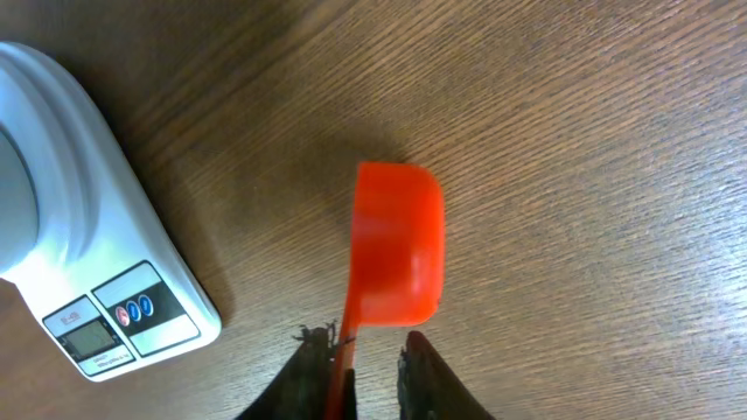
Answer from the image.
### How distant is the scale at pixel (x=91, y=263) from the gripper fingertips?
Approximately 8.7 inches.

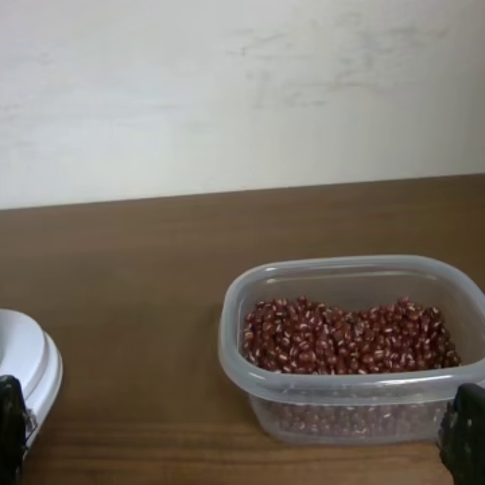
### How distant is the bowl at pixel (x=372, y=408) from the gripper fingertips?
Approximately 6.5 inches.

